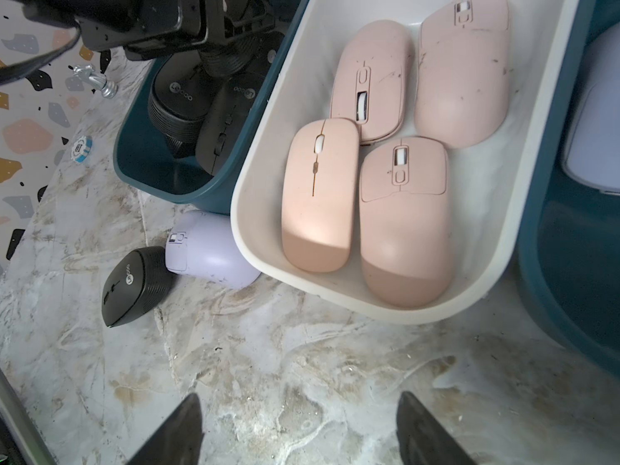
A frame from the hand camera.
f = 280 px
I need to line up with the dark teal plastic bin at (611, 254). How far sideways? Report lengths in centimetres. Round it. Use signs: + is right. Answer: 17
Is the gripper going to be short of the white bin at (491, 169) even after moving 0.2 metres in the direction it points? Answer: no
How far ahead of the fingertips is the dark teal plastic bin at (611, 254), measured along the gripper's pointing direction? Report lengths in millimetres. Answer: 74
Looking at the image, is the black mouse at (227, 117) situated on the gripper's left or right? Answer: left
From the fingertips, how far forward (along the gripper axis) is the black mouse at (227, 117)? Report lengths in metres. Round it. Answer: 0.19
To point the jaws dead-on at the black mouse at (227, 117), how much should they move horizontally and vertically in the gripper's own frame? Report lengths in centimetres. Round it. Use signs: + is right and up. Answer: -6, 8
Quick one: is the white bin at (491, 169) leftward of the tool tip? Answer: no
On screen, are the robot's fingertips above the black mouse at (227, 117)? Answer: no
